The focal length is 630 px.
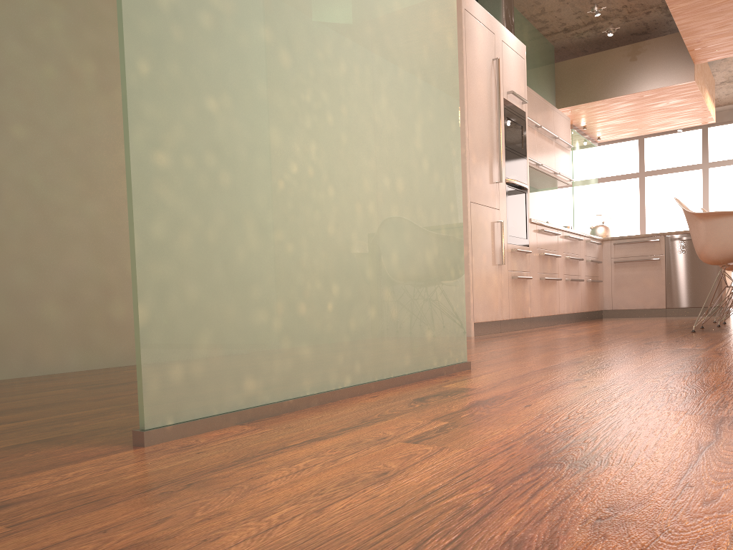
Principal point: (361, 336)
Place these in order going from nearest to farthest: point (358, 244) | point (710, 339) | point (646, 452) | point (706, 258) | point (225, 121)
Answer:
point (646, 452)
point (225, 121)
point (358, 244)
point (710, 339)
point (706, 258)

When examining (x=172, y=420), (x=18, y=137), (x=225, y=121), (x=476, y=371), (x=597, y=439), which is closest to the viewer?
(x=597, y=439)

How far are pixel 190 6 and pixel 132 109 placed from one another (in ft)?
0.87

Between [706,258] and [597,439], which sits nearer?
[597,439]

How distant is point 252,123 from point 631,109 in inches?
318

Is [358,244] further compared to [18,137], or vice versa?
[18,137]

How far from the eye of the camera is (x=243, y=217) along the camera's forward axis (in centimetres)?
130

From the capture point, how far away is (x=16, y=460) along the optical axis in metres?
1.03

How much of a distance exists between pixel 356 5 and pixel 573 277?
196 inches

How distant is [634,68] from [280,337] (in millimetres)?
7593

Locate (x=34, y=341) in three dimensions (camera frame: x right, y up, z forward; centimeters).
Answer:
(-131, -2, 253)

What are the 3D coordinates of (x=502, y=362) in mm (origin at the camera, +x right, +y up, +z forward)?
(526, -99, 2370)

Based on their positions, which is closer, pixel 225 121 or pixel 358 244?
pixel 225 121

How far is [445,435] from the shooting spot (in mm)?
1094

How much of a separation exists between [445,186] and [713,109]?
8.41m

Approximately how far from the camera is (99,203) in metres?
2.77

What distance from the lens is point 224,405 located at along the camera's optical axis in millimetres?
1255

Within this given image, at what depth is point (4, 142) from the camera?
2.44 meters

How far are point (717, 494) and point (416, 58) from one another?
157cm

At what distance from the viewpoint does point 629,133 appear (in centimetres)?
926

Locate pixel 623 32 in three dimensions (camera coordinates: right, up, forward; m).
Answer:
(3.14, 3.64, 7.58)

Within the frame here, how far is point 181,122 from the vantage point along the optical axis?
1.17 meters

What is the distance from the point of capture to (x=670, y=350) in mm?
2627
